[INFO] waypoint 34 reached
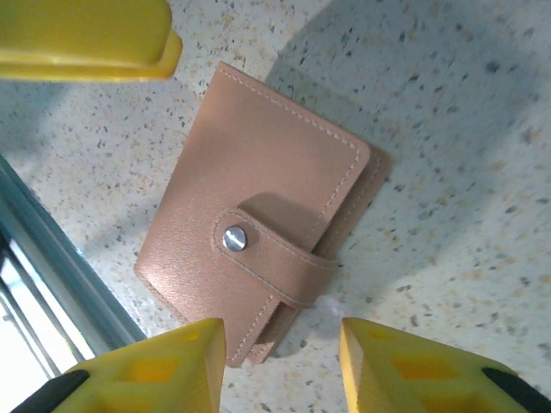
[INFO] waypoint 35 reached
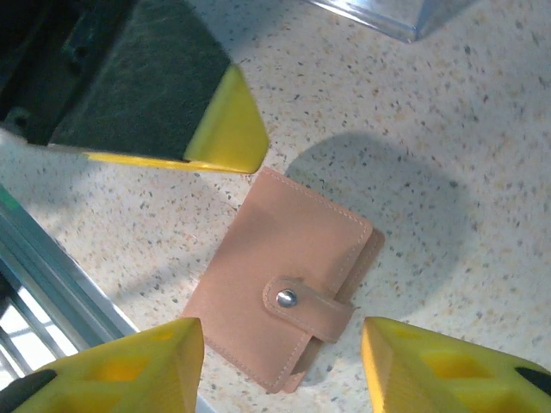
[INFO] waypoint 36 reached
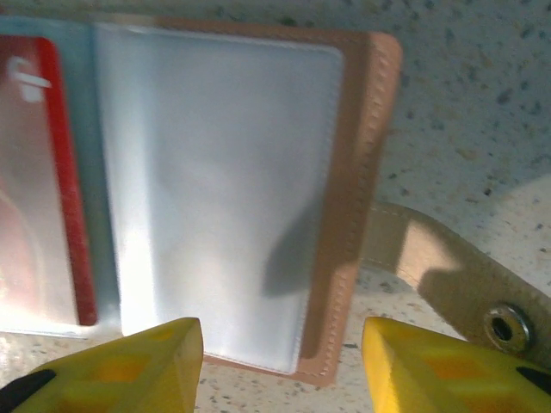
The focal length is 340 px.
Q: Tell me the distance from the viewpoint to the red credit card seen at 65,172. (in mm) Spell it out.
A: ninety millimetres
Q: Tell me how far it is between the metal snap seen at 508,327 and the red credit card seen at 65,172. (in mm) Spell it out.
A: one hundred fourteen millimetres
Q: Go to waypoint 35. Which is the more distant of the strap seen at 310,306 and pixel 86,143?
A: the strap seen at 310,306
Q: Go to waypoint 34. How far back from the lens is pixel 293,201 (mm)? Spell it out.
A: one hundred eighteen millimetres
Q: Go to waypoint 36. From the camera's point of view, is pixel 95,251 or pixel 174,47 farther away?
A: pixel 95,251
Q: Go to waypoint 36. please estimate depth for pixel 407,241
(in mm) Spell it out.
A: ninety-eight millimetres
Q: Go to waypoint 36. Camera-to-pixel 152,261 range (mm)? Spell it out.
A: one hundred one millimetres
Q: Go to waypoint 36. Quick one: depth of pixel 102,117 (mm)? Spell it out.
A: eighty-seven millimetres
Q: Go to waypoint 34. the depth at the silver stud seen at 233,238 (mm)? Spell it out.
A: one hundred twenty-five millimetres
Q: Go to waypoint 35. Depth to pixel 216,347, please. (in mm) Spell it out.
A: one hundred ninety millimetres
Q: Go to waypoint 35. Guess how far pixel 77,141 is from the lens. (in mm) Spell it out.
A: ninety-two millimetres
